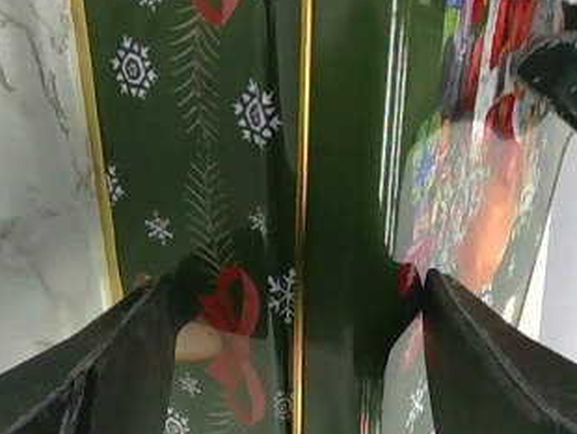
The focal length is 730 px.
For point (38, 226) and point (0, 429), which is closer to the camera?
point (0, 429)

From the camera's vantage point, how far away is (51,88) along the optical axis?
13.7 centimetres

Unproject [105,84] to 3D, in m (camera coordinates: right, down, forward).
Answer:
(-0.035, -0.025, 0.139)

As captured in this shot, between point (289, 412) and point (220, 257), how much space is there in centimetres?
3.4

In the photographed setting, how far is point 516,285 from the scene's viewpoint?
0.823ft

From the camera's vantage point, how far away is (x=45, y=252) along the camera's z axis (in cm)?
14.3

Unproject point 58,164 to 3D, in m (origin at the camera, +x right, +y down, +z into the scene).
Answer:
(-0.045, -0.010, 0.142)

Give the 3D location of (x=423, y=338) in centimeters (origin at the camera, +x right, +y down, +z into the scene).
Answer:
(2.8, 2.5, 15.0)

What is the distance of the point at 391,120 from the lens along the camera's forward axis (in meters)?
0.12

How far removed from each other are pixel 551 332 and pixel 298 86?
0.69m

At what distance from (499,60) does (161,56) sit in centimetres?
8.4

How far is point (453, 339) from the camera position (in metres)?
0.12

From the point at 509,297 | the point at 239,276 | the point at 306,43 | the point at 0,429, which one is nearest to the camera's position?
the point at 0,429

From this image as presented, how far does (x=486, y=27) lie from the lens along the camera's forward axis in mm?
154

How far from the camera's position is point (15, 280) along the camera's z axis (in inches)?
5.40

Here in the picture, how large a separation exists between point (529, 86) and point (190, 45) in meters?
0.10

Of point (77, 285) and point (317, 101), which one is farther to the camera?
point (77, 285)

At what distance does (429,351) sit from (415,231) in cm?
2.4

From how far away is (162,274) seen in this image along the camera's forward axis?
0.483 feet

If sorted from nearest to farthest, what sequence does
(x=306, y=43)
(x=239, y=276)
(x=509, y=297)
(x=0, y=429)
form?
(x=0, y=429)
(x=306, y=43)
(x=239, y=276)
(x=509, y=297)

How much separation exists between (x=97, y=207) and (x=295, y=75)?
5.8 centimetres

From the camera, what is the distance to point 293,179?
125 mm
